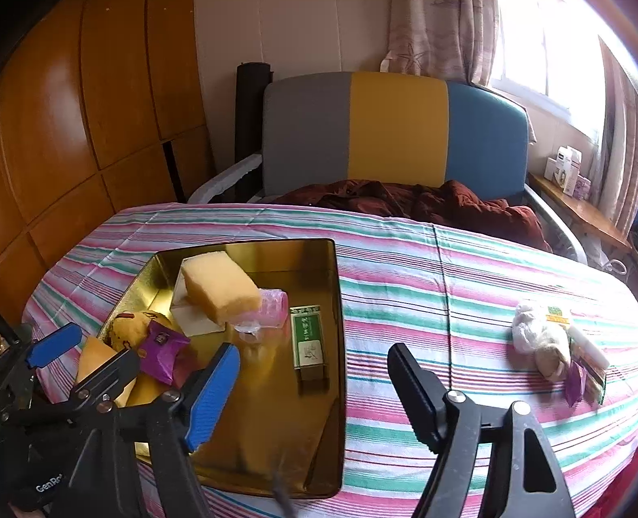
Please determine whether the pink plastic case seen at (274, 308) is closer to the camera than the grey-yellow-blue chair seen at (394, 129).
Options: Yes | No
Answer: Yes
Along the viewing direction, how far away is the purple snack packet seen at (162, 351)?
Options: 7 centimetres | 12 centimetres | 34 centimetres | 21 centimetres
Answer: 21 centimetres
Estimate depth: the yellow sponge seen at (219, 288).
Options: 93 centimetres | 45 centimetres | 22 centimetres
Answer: 22 centimetres
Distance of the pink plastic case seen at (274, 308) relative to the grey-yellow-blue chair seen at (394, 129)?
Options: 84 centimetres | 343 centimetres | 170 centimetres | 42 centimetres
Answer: 84 centimetres
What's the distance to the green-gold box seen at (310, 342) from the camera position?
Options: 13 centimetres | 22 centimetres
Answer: 22 centimetres
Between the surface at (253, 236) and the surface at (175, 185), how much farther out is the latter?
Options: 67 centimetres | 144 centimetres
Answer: 67 centimetres
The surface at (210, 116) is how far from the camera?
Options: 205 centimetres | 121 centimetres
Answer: 121 centimetres
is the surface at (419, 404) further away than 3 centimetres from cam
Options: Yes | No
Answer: Yes
